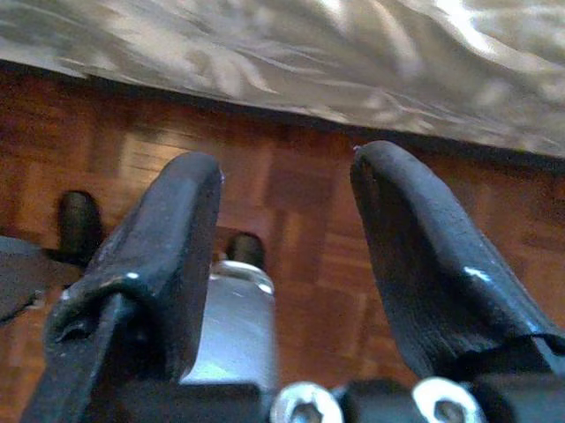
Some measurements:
pixel (407, 187) z-depth ... 7.1 cm.
true distance pixel (51, 345) to pixel (139, 36) ... 36.7 cm.
farther one between pixel (139, 36) and pixel (333, 302) ... Pixel (333, 302).
pixel (51, 345) camera depth ... 6.1 cm.
true distance pixel (310, 339) to pixel (333, 302) ... 8.6 cm.
